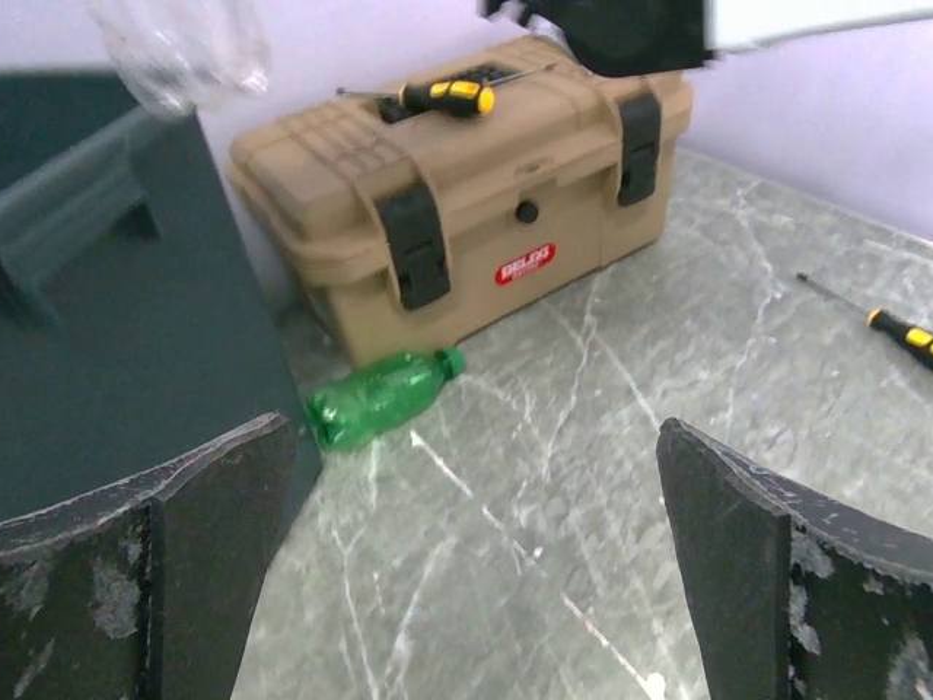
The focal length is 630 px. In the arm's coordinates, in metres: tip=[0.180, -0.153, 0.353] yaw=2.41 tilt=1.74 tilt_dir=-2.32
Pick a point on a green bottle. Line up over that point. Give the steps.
Green bottle: pixel (371, 401)
Where the gripper would land: below the picture
Offset right in the picture ~ -0.142 m
Offset up in the picture ~ 0.301 m
Picture right, in the arm's axes = (cos(yaw), sin(yaw)) = (cos(2.41), sin(2.41)) = (-0.744, 0.668)
Picture up, in the arm's axes = (-sin(yaw), cos(yaw)) = (-0.668, -0.744)
Move = offset right * picture right + offset up * picture up = -0.142 * (-0.744, 0.668) + 0.301 * (-0.668, -0.744) = (-0.095, -0.319) m
New position = tip + move = (0.180, -0.153) + (-0.095, -0.319) = (0.085, -0.472) m
Length of the move = sqrt((-0.095)**2 + (-0.319)**2) = 0.333 m
Lined up before the move (within 0.02 m)? 0.333 >= 0.02, so no
